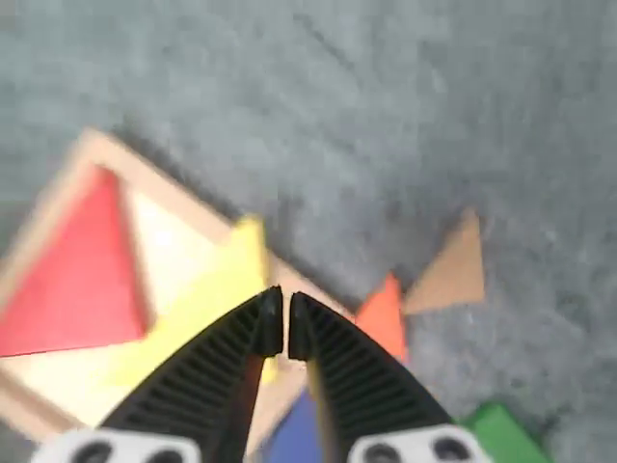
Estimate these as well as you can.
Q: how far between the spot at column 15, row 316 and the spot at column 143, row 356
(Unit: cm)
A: ~5 centimetres.
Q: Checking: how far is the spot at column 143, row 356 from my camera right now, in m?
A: ~0.18 metres.
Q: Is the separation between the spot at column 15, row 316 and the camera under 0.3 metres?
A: Yes.
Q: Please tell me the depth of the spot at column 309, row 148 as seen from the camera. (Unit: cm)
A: ~17 centimetres.
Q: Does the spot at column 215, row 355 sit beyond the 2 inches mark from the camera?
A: Yes.
